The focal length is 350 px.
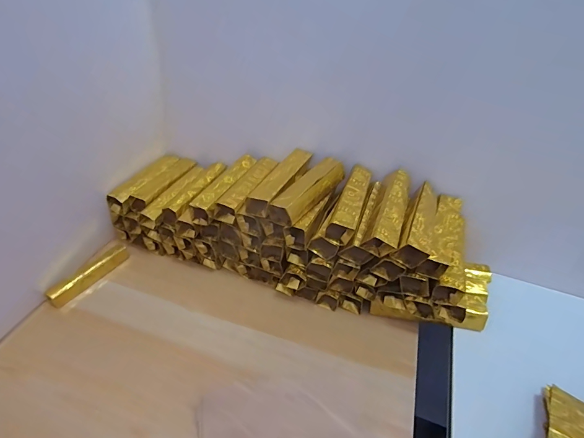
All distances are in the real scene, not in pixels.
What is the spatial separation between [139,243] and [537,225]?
0.933m

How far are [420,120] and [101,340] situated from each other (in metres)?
1.029

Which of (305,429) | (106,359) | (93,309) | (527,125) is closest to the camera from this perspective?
(305,429)

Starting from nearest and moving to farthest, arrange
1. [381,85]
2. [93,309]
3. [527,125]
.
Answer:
[93,309]
[527,125]
[381,85]

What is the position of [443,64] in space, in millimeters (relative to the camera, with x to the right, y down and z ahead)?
(434, -446, 1024)

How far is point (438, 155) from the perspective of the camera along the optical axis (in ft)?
3.603

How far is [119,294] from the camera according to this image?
45.7 centimetres

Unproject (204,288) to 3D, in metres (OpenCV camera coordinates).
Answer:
(-0.123, 0.097, 0.484)

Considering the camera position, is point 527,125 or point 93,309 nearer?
point 93,309

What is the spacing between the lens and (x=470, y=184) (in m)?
1.051

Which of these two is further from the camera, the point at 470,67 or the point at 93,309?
the point at 470,67

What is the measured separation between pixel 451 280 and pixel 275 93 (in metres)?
0.812

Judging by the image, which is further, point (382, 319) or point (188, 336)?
point (382, 319)

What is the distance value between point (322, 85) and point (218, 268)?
0.773 meters

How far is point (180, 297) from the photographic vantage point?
473mm

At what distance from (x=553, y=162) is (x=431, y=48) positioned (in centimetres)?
44.5

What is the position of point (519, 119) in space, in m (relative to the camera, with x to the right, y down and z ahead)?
(0.600, -0.262, 0.947)

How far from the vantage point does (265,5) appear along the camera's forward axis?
89.3cm

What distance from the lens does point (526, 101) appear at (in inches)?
36.68

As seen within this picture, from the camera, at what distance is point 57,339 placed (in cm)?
40.1

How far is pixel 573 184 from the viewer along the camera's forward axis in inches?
33.49

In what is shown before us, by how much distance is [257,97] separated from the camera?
1.009m

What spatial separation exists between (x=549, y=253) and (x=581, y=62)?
450mm
